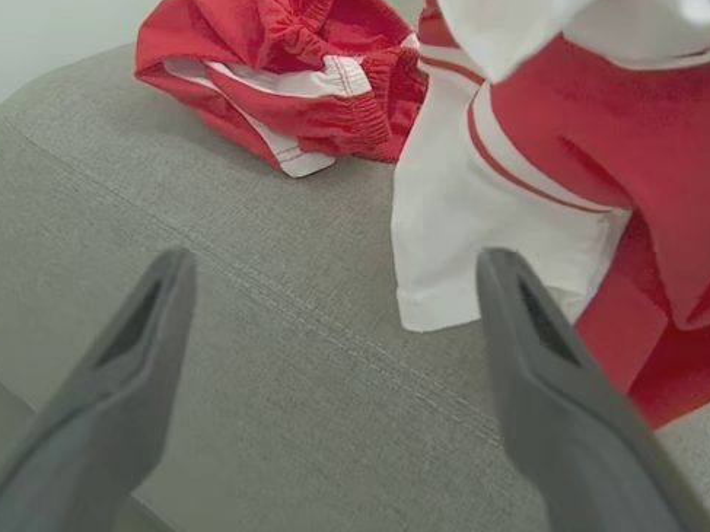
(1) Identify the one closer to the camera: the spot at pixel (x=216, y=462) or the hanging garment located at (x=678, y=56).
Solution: Should be the hanging garment located at (x=678, y=56).
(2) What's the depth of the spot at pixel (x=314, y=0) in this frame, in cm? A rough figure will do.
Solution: Its depth is about 47 cm.
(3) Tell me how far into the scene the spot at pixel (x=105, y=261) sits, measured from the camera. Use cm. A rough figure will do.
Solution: I'd say 43 cm.
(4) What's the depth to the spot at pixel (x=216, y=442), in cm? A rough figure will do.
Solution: Roughly 41 cm.
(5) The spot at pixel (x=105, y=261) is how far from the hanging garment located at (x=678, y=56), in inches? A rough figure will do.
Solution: I get 14 in.
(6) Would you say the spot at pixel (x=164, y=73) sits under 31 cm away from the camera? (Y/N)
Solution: N.
